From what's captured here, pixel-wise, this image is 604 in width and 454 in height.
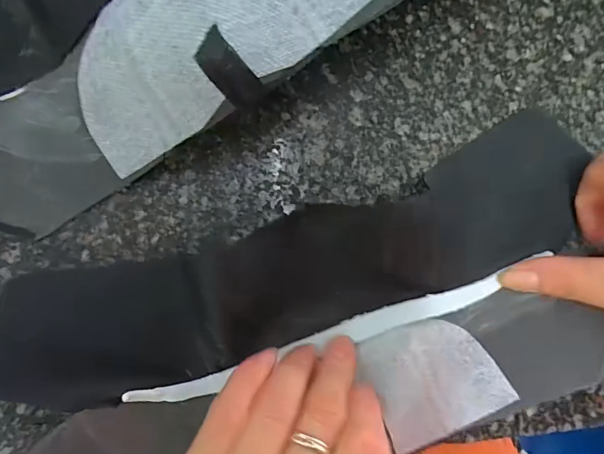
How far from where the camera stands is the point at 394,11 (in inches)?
9.11

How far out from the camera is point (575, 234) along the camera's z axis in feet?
0.769

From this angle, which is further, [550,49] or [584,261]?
[550,49]

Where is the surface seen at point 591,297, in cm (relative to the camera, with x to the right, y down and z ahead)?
(13.5, 3.3, 20.3)

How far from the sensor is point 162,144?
0.620 ft

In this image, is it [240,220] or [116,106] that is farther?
[240,220]

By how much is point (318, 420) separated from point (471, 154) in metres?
0.157

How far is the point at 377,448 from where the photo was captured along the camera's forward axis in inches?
6.30

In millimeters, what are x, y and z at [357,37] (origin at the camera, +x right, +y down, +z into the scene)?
(29, -101, 229)

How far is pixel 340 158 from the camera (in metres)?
0.226

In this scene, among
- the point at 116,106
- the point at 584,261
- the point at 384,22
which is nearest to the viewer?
the point at 116,106

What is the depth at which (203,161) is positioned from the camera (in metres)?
0.219

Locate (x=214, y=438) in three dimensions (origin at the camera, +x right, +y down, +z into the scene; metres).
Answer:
(-0.035, 0.084, 0.164)

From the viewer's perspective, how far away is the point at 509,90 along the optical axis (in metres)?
0.236

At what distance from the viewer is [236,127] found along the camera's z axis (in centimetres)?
21.9

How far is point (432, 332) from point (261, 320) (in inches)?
3.39

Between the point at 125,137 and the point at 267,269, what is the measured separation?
0.296ft

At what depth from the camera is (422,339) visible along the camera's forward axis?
21.0 centimetres

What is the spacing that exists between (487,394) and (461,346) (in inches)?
1.02

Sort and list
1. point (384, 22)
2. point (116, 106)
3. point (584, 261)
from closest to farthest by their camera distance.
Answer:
point (116, 106) < point (584, 261) < point (384, 22)

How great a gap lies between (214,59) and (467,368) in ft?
0.610

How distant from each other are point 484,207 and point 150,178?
17.6 cm

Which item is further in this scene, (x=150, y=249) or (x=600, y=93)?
(x=600, y=93)
